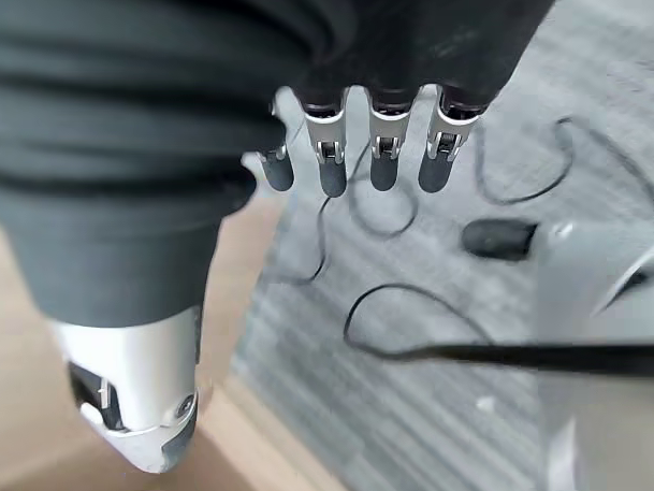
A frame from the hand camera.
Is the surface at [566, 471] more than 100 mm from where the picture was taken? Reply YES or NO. YES
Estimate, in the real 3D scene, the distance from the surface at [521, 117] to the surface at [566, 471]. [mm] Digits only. 501
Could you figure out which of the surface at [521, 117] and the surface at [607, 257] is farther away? surface at [521, 117]
